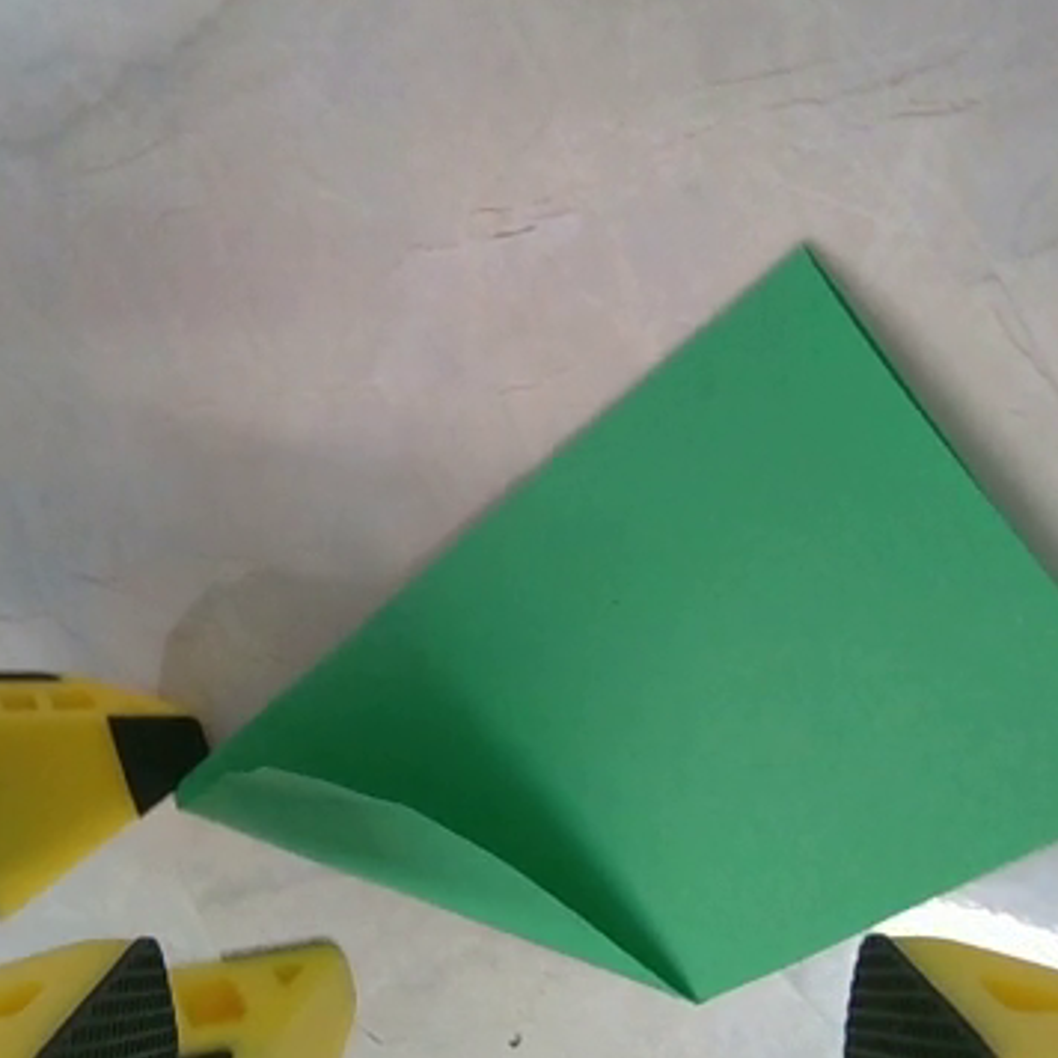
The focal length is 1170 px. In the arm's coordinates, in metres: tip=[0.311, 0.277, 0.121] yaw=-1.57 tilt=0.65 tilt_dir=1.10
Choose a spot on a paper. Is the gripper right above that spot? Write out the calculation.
Paper: pixel (744, 646)
Going straight down, the gripper lands at: (897, 672)
Offset right in the image ≈ -0.025 m
Offset up in the image ≈ 0.000 m
Image right, in the arm's axes = (cos(yaw), sin(yaw)) = (cos(-1.57), sin(-1.57)) = (0.001, -1.000)
Image up, in the arm's axes = (-sin(yaw), cos(yaw)) = (1.000, 0.001)
Move = offset right × image right + offset up × image up = -0.025 × (0.001, -1.000) + 0.000 × (1.000, 0.001) = (0.000, 0.025) m
New position = tip + move = (0.311, 0.277) + (0.000, 0.025) = (0.311, 0.302) m
Distance to move = √(0.000² + 0.025²) = 0.025 m
Lined up (within 0.02 m)? 0.025 ≥ 0.02, so no
